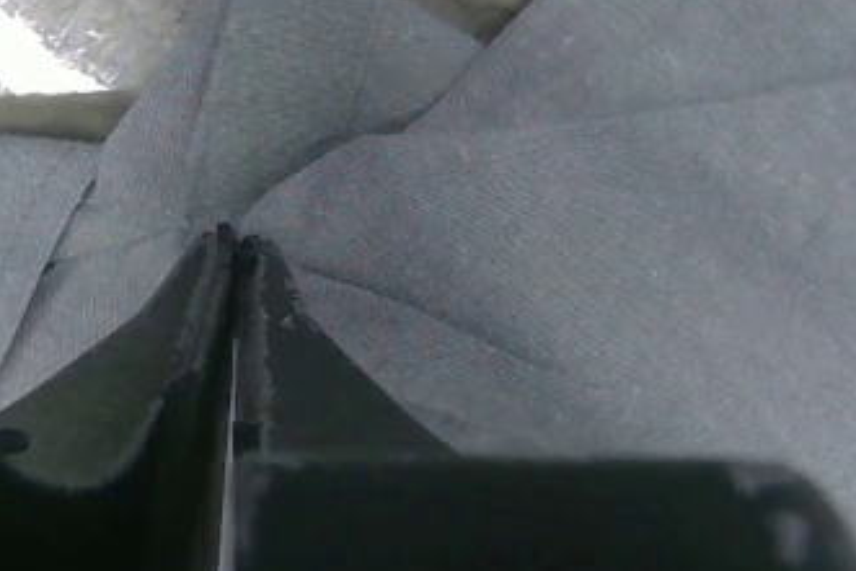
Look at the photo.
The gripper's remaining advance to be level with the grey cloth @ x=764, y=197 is 0.031 meters.
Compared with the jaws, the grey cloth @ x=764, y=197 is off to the right.
